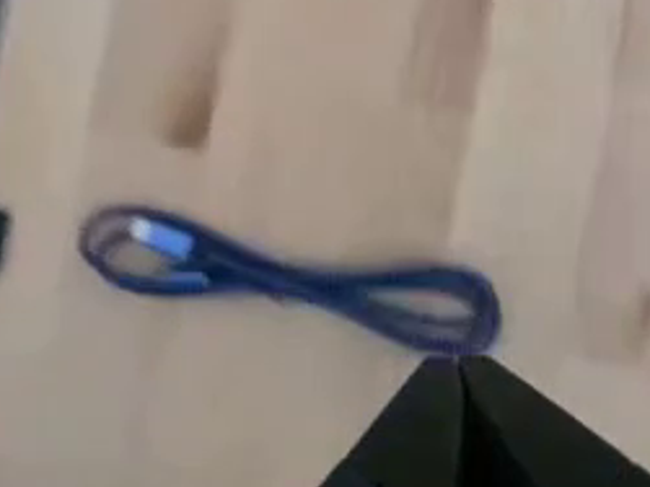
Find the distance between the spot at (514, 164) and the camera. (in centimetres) 29.0 centimetres
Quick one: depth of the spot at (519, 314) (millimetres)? 290 millimetres
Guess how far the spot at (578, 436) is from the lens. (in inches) 3.1 inches
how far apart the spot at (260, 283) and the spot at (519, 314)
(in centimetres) 9.2 centimetres
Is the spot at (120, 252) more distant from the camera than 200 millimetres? Yes
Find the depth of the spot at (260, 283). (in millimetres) 301 millimetres
